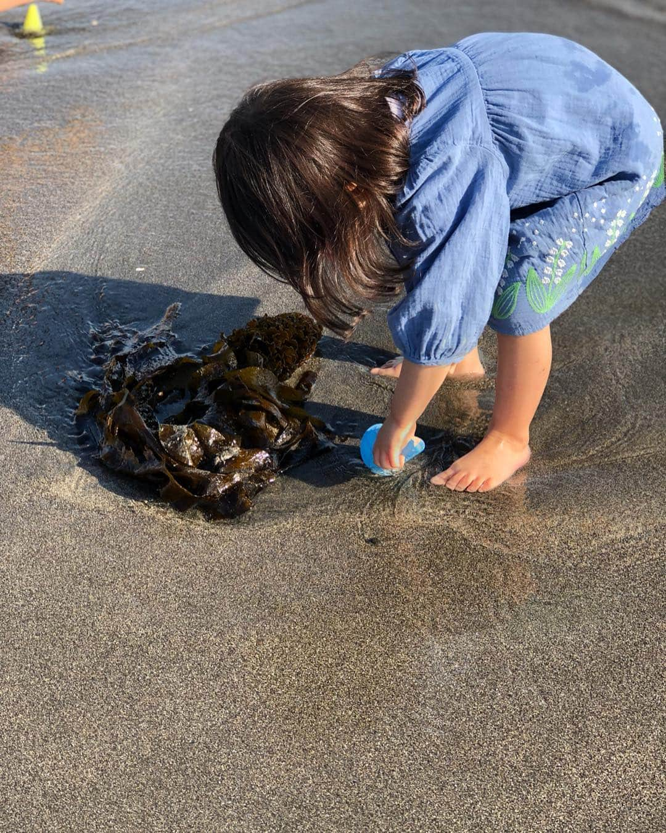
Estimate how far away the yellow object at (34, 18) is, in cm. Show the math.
Endpoints: (32, 4), (32, 36)
Actual size ≈ 20.0 cm
Apparent size = 36 − 4 = 32 px
Focal length ≈ 850 px
Distance = focal length × actual size ÷ apparent size = 850 × 20.0 ÷ 32 = 531.2 cm
